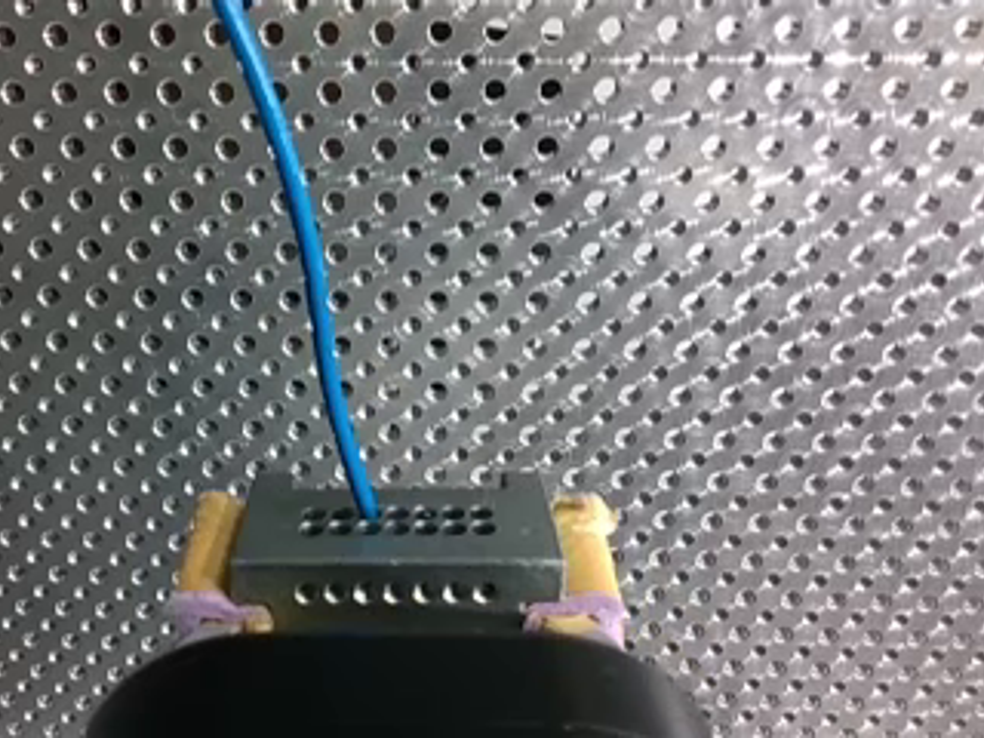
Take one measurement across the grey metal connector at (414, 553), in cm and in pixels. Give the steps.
Physical span: about 4.0 cm
Opposite edges: (229, 553), (561, 553)
Apparent span = 561 - 229 = 332 px
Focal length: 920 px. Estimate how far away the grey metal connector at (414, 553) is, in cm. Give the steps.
Distance = focal length * physical span / apparent span = 920 * 4.0 / 332 = 11.1 cm
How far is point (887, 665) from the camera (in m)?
0.427
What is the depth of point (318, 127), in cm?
34.6
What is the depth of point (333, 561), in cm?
10.9
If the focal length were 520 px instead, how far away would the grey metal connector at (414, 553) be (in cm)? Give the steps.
Distance = focal length * physical span / apparent span = 520 * 4.0 / 332 = 6.3 cm
